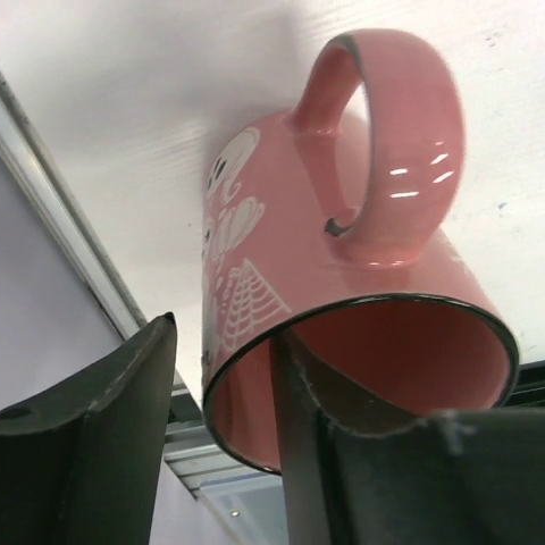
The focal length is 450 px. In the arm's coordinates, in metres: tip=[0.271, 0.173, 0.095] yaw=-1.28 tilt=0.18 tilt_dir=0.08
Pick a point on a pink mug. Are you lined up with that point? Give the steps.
Pink mug: pixel (326, 204)
Spot straight below the gripper: (220, 328)
Gap right in the image ≈ 0.030 m
Gap up in the image ≈ 0.045 m
Image right, in the arm's axes = (cos(yaw), sin(yaw)) = (cos(-1.28), sin(-1.28)) = (0.287, -0.958)
Image up, in the arm's axes = (-sin(yaw), cos(yaw)) = (0.958, 0.287)
Move = gap right * image right + gap up * image up = 0.030 * (0.287, -0.958) + 0.045 * (0.958, 0.287) = (0.052, -0.016) m
Goal = tip + move = (0.271, 0.173) + (0.052, -0.016) = (0.323, 0.157) m
Distance to move = sqrt(0.052^2 + (-0.016)^2) = 0.054 m
Lined up (within 0.02 m)? 0.054 >= 0.02, so no
